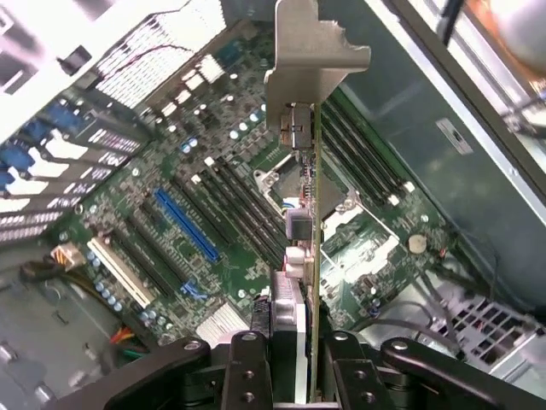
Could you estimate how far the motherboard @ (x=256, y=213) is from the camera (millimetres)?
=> Around 342 millimetres.
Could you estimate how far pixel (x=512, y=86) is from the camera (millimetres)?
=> Around 365 millimetres.
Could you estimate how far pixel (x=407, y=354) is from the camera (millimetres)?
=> Around 96 millimetres.
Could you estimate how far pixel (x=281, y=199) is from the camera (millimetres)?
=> Around 343 millimetres.
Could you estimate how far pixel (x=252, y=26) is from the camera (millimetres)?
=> Around 314 millimetres.
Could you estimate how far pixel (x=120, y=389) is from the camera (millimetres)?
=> Around 78 millimetres.
